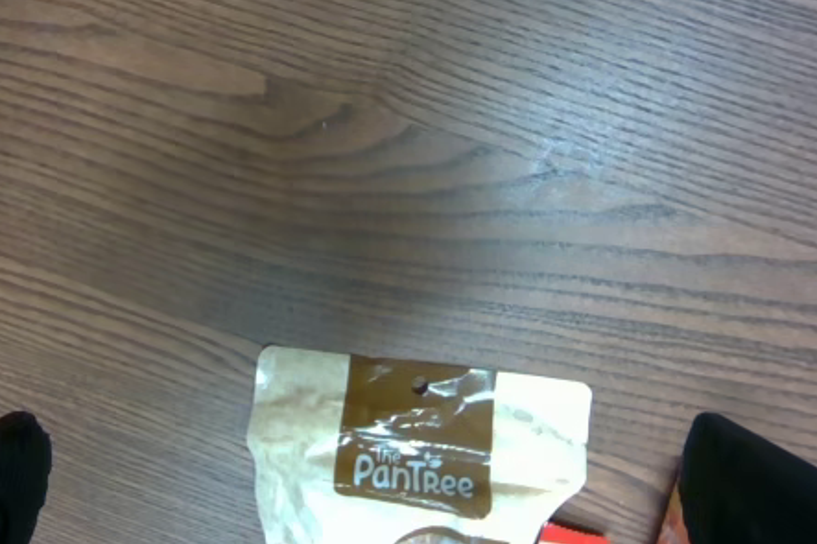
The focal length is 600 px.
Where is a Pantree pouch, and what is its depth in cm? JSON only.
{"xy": [419, 456], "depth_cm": 27.1}
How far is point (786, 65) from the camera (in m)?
0.25
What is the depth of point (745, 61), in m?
0.25
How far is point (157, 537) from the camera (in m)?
0.32
